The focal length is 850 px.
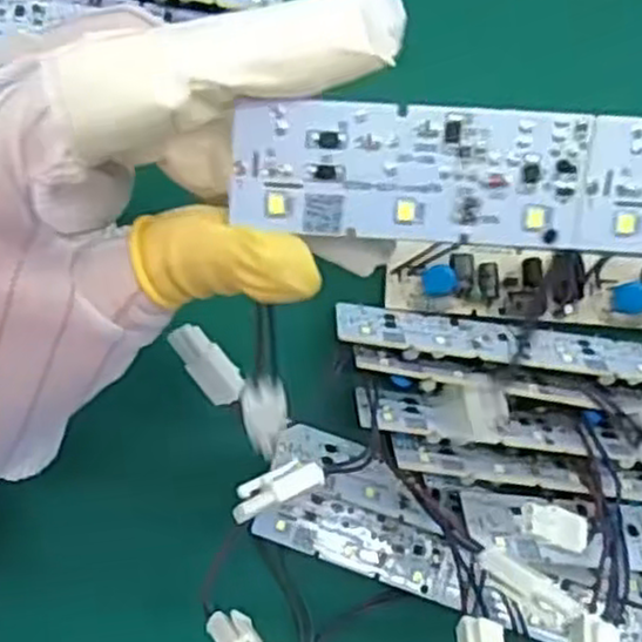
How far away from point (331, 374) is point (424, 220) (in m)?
0.133

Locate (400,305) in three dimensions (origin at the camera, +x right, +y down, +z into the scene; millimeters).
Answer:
(26, -5, 295)

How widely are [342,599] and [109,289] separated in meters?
0.166

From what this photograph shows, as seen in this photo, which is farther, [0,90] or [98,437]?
[98,437]

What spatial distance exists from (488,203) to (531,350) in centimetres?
13.1

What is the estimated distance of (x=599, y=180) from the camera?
164 mm

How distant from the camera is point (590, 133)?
16.1 centimetres

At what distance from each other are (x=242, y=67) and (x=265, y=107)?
1.2 centimetres

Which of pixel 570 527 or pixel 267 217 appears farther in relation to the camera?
pixel 570 527

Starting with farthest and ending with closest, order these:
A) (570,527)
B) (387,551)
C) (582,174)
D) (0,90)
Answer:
(387,551) → (570,527) → (582,174) → (0,90)

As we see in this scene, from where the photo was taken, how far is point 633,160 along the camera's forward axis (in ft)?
0.537

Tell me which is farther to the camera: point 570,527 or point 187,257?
point 570,527

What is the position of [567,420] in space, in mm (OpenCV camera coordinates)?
(79, 33, 286)

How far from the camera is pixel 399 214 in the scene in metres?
0.161

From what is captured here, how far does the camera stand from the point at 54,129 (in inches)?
5.50

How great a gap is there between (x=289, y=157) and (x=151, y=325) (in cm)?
4.3

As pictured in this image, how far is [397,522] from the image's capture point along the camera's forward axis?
284 millimetres

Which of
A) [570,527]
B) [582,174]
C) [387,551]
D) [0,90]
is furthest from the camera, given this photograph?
[387,551]

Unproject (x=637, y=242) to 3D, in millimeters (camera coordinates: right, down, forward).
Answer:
(58, -14, 167)

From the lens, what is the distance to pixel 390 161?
0.159 metres

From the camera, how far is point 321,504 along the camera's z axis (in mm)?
283

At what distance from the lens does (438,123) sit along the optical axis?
158 millimetres
